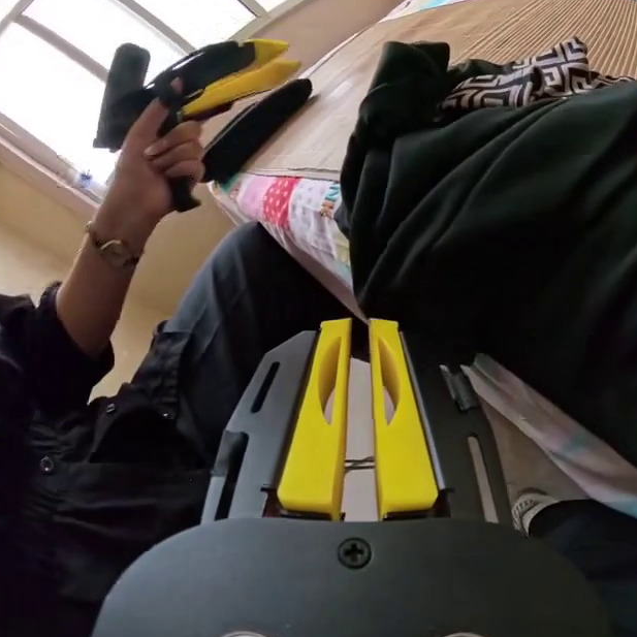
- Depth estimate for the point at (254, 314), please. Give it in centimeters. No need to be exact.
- about 42 cm
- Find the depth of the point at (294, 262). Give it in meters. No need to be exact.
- about 0.45 m
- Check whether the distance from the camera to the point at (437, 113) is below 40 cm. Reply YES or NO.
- YES
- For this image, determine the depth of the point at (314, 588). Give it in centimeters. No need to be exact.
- about 4 cm
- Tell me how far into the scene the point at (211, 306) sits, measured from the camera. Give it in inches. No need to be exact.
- about 16 in
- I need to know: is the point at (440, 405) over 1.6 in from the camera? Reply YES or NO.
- YES
